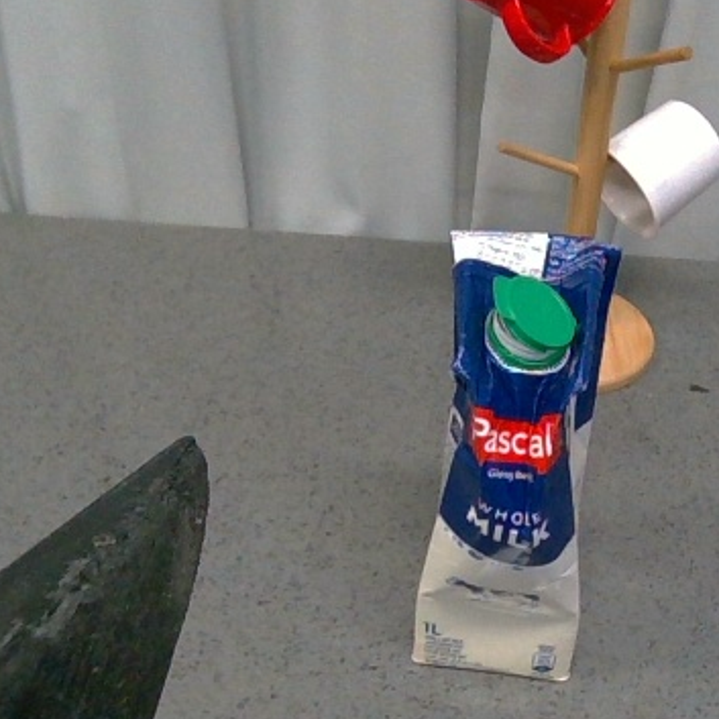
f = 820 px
**Question:** If the camera were rotated 180 degrees about its viewing axis, would the cup appear to the right of the gripper?
**Answer:** No.

**Question:** Turning the camera which way, left or right, would fail to move the cup toward the centre of the frame?
**Answer:** Left.

